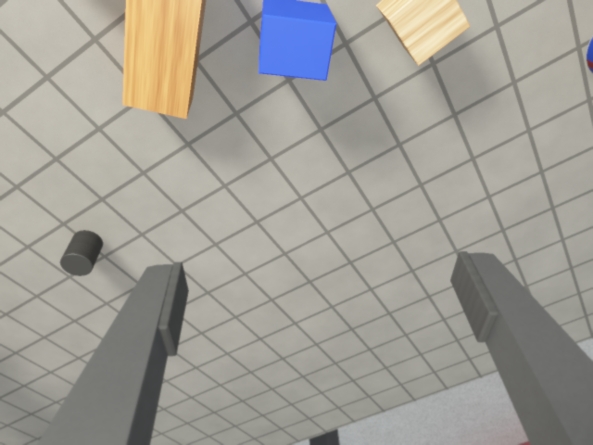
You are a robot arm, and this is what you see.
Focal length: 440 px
Query: quick check: the spot at x=165, y=201 or the cube at x=423, y=24 closer to cam? Reply in plain English.
Result: Going with the cube at x=423, y=24.
Query: Any idea how far the spot at x=41, y=277 is from the cube at x=423, y=24? [centimeters] Reply in plain English.
Result: It's about 41.5 cm.
Query: When you look at this picture and think about how far things are from the camera, which would you say is nearer, the block at x=296, y=39 or the cylinder at x=82, y=253? Reply in plain English.
Result: The block is nearer.
Query: Which would the camera see as farther away: the spot at x=81, y=1 or the spot at x=41, y=277? Reply in plain English.
Result: The spot at x=41, y=277 is the farther one.
Query: How long would a straight line from the spot at x=382, y=322 to the cylinder at x=82, y=253 be? [centimeters] Reply in plain English.
Result: Around 32.9 cm.
Query: Quick one: the spot at x=109, y=248 or the spot at x=382, y=322, which is farther out from the camera? Reply in plain English.
Result: The more distant is the spot at x=382, y=322.
Query: Depth reading at the spot at x=523, y=144? [centimeters] Reply in plain English.
Result: Around 37.6 cm.
Query: How far into the scene is the spot at x=419, y=25, counting from the camera? [centimeters] Reply in plain English.
Result: Its depth is about 27.4 cm.
